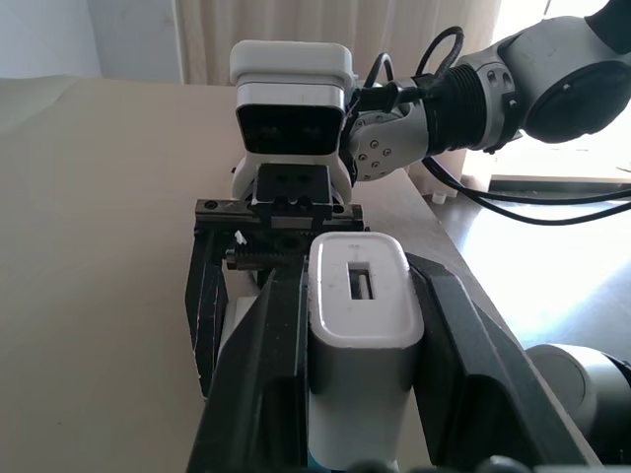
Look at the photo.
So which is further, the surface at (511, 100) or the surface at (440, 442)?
The surface at (511, 100).
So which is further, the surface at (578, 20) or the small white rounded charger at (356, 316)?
The surface at (578, 20).
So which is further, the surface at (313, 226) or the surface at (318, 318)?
The surface at (313, 226).
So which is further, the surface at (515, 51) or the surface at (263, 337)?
The surface at (515, 51).
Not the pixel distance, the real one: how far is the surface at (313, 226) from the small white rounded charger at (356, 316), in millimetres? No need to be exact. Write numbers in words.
One hundred twelve millimetres.
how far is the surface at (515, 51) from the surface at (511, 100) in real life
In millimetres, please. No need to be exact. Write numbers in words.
Thirty-three millimetres.
